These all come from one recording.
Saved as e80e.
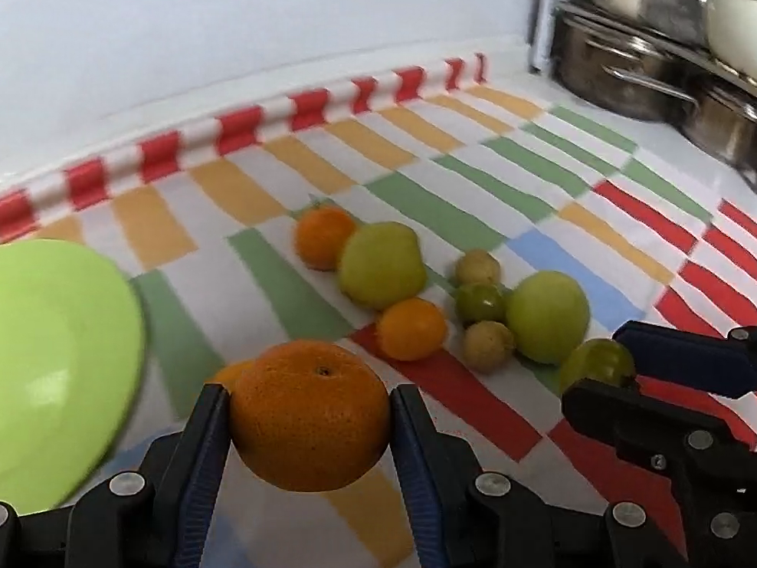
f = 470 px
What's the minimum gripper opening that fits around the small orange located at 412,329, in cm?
3.7 centimetres
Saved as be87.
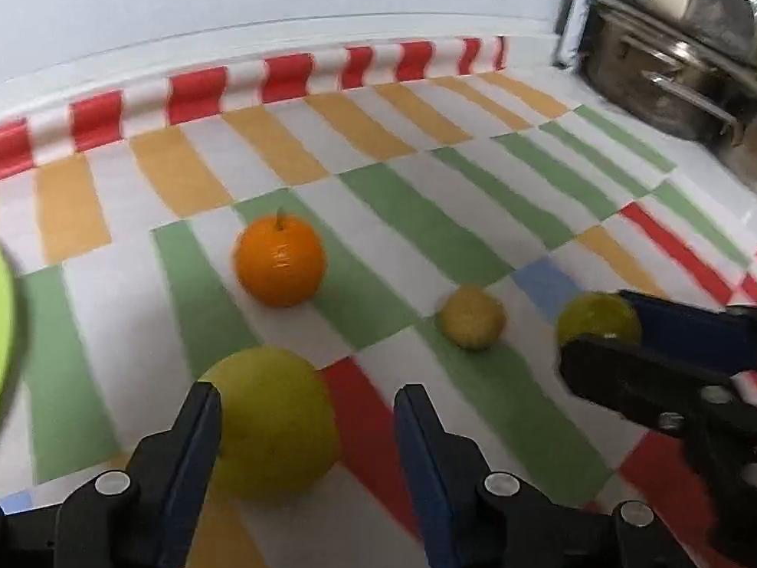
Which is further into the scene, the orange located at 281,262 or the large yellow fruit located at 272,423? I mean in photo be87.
the orange
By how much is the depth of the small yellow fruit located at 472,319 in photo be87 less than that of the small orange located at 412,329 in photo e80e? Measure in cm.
3.9 centimetres
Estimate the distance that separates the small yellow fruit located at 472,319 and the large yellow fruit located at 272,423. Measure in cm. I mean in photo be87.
10.2 centimetres
